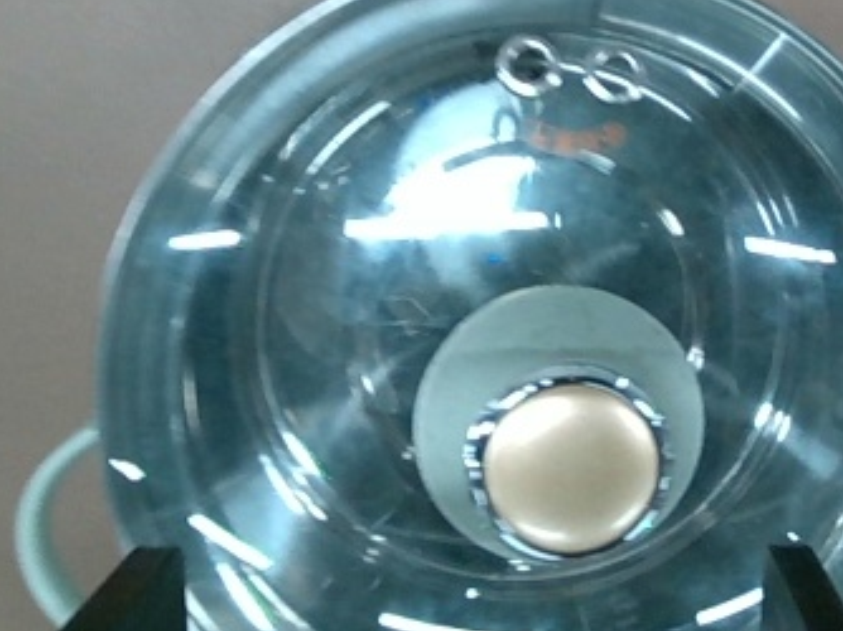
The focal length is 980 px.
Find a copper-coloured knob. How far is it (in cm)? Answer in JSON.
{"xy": [574, 465], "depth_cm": 21.4}
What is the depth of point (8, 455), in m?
0.391
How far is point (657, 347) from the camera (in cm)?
23.8
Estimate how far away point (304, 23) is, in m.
0.256
